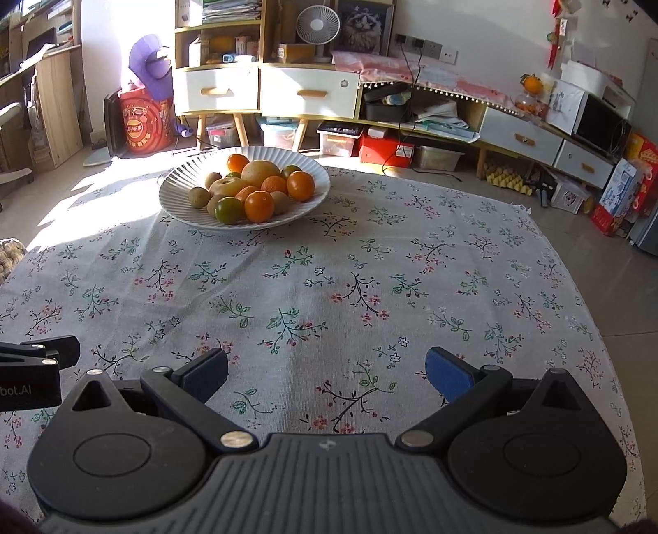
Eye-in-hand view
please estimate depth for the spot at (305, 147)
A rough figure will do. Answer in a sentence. It's 126 centimeters away.
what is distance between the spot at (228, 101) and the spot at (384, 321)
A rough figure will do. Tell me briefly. approx 117 centimeters
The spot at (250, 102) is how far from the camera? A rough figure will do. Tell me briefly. 104 centimeters, roughly.
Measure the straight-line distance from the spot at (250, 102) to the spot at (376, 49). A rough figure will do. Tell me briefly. Approximately 61 centimeters.
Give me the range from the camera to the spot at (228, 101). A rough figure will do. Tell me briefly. 104 centimeters, roughly.
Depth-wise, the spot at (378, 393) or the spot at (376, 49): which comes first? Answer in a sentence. The spot at (378, 393) is closest.
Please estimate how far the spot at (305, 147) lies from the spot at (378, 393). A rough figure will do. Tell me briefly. Approximately 125 centimeters.
